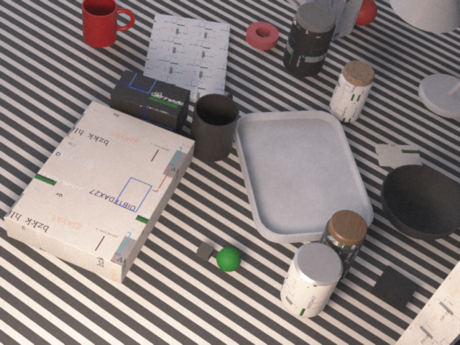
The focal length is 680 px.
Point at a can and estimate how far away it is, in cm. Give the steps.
Position in the image: (311, 279)
Endpoints: (289, 269), (332, 290)
Apparent size = √((332 - 289)² + (290 - 269)²) = 48 px
Physical size ≈ 7.1 cm
Distance from the camera = focal length · physical size / apparent size = 680 · 7.1 / 48 = 100.6 cm
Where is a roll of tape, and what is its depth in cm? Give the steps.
Position in the image: (260, 40)
Endpoints: (246, 32), (277, 38)
Apparent size = √((277 - 246)² + (38 - 32)²) = 32 px
Physical size ≈ 6.7 cm
Distance from the camera = focal length · physical size / apparent size = 680 · 6.7 / 32 = 142.4 cm
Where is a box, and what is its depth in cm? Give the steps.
Position in the image: (101, 191)
Endpoints: (49, 158), (157, 220)
Apparent size = √((157 - 49)² + (220 - 158)²) = 125 px
Physical size ≈ 20.5 cm
Distance from the camera = focal length · physical size / apparent size = 680 · 20.5 / 125 = 111.5 cm
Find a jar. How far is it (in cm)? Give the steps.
Position in the image: (309, 39)
Endpoints: (290, 33), (329, 45)
Apparent size = √((329 - 290)² + (45 - 33)²) = 41 px
Physical size ≈ 8.1 cm
Distance from the camera = focal length · physical size / apparent size = 680 · 8.1 / 41 = 134.3 cm
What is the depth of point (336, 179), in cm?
124.9
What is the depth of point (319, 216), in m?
1.191
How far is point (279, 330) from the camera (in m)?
1.051
